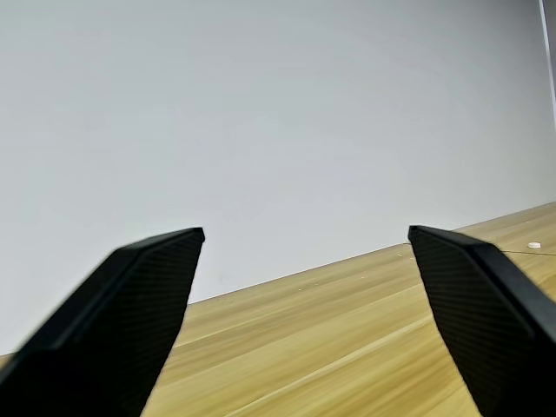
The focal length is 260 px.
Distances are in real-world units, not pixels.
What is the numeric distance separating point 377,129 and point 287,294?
56.6 centimetres

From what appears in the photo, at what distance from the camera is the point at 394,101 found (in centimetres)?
82.6

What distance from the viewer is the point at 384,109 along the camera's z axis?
0.81 meters

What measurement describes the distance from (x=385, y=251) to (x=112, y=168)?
0.78 metres

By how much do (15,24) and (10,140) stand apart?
8.50 inches

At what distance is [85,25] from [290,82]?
0.44 meters

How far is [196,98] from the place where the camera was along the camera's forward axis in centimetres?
60.3

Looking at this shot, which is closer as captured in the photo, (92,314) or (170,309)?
(92,314)

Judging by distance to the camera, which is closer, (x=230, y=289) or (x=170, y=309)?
(x=170, y=309)

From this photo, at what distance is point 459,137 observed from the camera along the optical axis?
3.098ft

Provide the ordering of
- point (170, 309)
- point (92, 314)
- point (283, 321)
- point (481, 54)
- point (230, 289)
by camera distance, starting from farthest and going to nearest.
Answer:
point (481, 54), point (230, 289), point (283, 321), point (170, 309), point (92, 314)

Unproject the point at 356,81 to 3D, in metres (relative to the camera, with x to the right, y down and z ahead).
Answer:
(0.204, -0.414, 0.768)

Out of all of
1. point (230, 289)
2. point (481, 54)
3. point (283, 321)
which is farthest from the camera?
point (481, 54)

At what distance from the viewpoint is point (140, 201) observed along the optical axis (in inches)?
22.70

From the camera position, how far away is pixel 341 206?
2.598 feet

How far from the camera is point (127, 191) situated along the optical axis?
56.4cm

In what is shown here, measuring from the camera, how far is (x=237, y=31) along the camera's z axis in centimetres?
62.3

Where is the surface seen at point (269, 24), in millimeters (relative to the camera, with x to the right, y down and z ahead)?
(-42, -492, 653)

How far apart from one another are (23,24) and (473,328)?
0.77 m

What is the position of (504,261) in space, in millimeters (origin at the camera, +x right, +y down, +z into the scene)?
(50, 9, 61)

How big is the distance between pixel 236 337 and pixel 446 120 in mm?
966

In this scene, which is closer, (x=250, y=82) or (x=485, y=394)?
(x=485, y=394)

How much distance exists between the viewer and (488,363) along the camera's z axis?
60 mm
